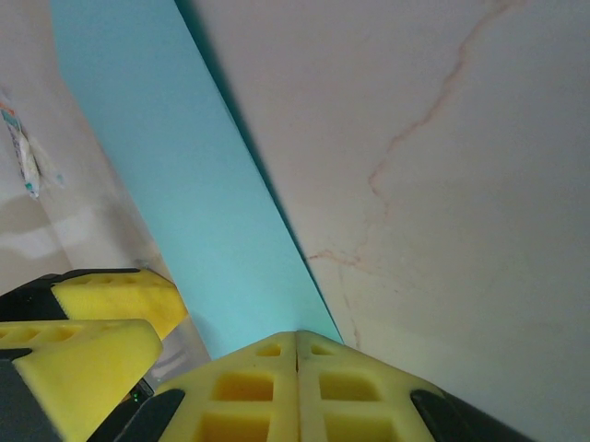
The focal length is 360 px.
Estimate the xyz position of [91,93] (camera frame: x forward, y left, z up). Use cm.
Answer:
(13.8, 7.7, 4.9)

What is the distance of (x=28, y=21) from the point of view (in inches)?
7.26

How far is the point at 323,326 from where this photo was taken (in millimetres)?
83

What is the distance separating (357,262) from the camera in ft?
0.21

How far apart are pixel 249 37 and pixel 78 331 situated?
0.11m

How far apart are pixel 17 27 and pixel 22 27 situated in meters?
0.01

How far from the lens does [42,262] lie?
62.5 cm

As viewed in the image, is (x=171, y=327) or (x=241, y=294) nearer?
(x=241, y=294)

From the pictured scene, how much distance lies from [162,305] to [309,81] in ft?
0.45

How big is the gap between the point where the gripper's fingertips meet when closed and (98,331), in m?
0.07

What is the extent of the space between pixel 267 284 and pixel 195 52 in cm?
5.6

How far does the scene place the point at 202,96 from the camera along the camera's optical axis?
8.0 cm

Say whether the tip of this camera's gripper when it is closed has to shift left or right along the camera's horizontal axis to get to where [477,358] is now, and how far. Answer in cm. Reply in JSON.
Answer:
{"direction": "right", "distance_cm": 2.6}

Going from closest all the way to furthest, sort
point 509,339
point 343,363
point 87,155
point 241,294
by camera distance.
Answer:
point 509,339, point 343,363, point 241,294, point 87,155

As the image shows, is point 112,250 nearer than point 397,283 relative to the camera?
No

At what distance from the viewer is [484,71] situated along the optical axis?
0.04 m

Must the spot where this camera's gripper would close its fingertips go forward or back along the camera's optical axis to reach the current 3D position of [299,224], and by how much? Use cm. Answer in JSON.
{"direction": "back", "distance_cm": 2.0}

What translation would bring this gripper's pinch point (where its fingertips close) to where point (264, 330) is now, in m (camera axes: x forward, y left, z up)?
(0.014, 0.010, 0.001)

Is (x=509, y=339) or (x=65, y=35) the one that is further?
(x=65, y=35)

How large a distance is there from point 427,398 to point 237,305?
0.07 meters

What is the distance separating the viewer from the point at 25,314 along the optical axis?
0.551ft

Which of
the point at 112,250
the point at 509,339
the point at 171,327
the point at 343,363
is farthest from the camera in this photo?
the point at 112,250

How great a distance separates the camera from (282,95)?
63 mm

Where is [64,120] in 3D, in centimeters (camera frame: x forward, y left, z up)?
(21.2, 13.5, 6.0)

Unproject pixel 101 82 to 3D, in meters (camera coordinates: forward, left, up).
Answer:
(0.124, 0.066, 0.048)

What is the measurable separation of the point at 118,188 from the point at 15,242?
567 mm

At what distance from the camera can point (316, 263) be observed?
0.07 m
